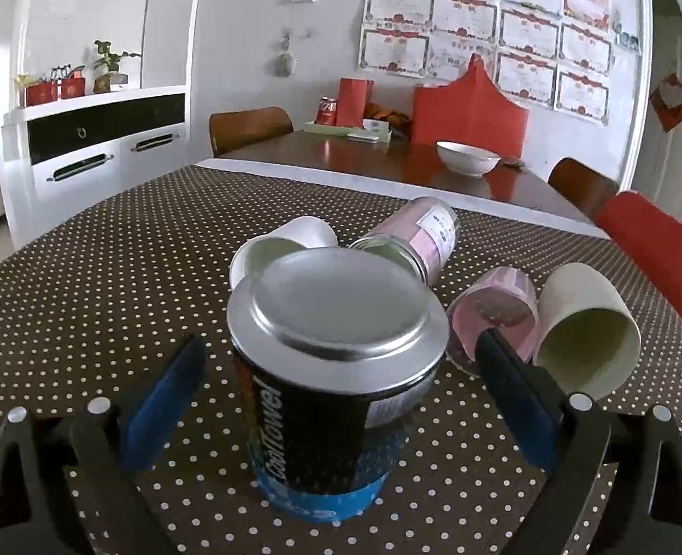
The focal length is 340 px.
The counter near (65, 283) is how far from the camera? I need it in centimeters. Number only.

24.1

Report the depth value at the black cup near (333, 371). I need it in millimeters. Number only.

74

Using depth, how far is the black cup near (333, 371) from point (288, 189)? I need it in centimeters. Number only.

47.4

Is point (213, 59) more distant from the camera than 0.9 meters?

Yep

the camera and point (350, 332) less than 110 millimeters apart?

Yep

